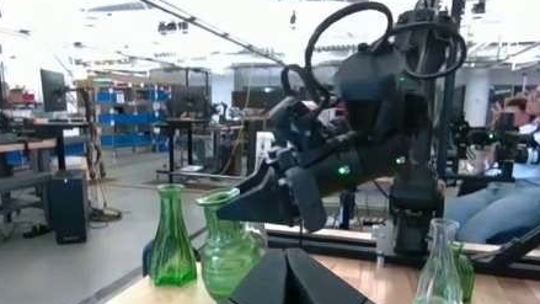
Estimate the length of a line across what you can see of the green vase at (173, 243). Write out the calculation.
Physical size ≈ 13.2 cm
Opposite edges: (173, 185), (173, 284)
Size in pixels = 284 - 185 = 99 px
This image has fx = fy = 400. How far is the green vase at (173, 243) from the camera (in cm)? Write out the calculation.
Distance from the camera = focal length × physical size / size in pixels = 400 × 13.2 / 99 = 53.3 cm
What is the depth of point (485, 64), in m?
4.630
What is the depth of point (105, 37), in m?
5.085
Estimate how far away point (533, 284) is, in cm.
64.9
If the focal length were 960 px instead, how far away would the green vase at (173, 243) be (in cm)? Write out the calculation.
Distance from the camera = focal length × physical size / size in pixels = 960 × 13.2 / 99 = 128.0 cm
